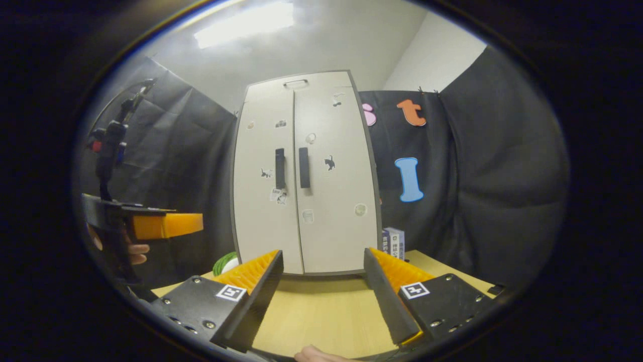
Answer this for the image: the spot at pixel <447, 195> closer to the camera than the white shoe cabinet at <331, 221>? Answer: no
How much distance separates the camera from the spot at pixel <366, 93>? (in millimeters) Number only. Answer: 869
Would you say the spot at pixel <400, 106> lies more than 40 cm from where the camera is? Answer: yes
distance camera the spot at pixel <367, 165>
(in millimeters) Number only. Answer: 417
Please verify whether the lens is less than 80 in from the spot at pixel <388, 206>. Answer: yes
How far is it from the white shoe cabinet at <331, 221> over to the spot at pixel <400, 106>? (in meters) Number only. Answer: 1.038
